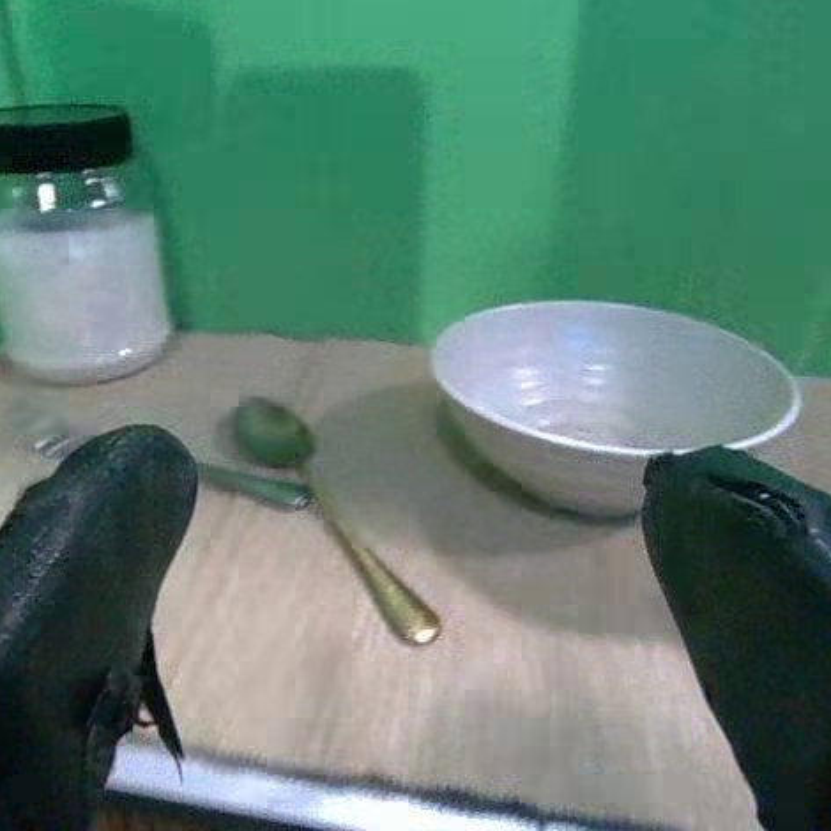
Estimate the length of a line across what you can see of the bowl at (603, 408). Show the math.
Actual size ≈ 13.5 cm
Edges: (449, 408), (800, 408)
Apparent size = 800 - 449 = 351 px
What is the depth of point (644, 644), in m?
0.26
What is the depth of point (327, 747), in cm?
22.2
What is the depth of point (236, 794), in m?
0.21
